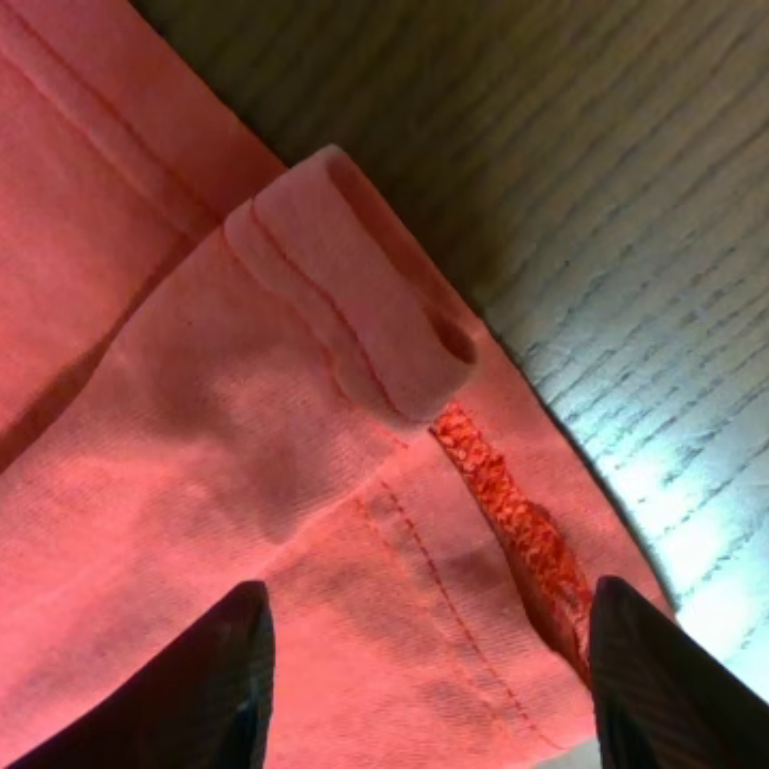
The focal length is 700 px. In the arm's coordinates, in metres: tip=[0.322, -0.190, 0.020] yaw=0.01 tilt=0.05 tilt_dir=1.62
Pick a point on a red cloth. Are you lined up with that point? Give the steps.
Red cloth: at (75, 436)
Where the gripper would land: (428, 511)
Error right in the picture ≈ -0.059 m
Error up in the picture ≈ 0.017 m
Picture right, in the arm's axes = (cos(yaw), sin(yaw)) = (cos(0.01), sin(0.01)) = (1.000, 0.010)
Picture up, in the arm's axes = (-sin(yaw), cos(yaw)) = (-0.010, 1.000)
Move = error right × picture right + error up × picture up = -0.059 × (1.000, 0.010) + 0.017 × (-0.010, 1.000) = (-0.059, 0.016) m
New position = tip + move = (0.322, -0.190) + (-0.059, 0.016) = (0.263, -0.174) m
Distance to move = √((-0.059)² + 0.016²) = 0.061 m
Lined up (within 0.02 m)? 0.061 ≥ 0.02, so no
